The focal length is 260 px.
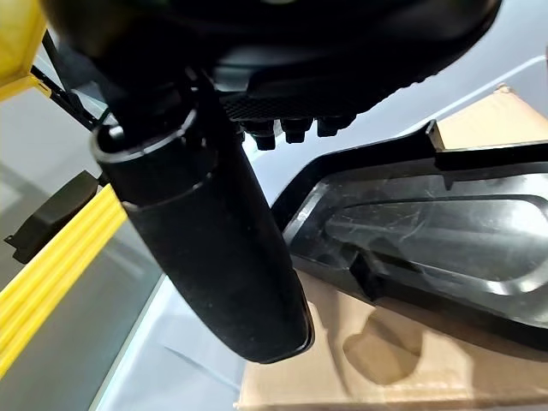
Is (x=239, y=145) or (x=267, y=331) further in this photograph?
(x=267, y=331)

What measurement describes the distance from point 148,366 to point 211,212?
237 millimetres

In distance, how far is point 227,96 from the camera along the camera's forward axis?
0.061 metres

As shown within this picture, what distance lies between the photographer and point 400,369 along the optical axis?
0.545 feet

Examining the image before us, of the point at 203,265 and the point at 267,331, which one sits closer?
the point at 203,265

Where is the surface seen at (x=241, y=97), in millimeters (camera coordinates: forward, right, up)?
(62, -7, 28)

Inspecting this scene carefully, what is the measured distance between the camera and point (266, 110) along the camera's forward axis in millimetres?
67

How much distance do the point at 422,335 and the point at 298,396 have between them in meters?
0.101

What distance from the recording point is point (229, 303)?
0.076 meters

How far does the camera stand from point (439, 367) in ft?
0.506

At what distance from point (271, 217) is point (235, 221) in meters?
0.015

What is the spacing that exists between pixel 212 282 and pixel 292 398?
177mm

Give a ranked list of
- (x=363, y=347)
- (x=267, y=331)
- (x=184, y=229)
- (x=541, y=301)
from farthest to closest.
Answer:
(x=363, y=347), (x=541, y=301), (x=267, y=331), (x=184, y=229)

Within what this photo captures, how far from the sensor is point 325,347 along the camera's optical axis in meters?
0.204

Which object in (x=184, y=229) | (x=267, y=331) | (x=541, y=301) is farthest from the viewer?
(x=541, y=301)

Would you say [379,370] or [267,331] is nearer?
[267,331]

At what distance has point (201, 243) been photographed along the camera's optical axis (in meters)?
0.064

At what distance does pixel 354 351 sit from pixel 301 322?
0.404ft

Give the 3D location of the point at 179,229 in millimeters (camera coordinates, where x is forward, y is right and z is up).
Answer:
(61, -22, -4)

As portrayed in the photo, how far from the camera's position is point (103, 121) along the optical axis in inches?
2.38

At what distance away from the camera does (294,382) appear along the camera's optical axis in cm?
20.2

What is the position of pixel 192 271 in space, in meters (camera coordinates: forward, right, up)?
(0.068, -0.021, -0.015)
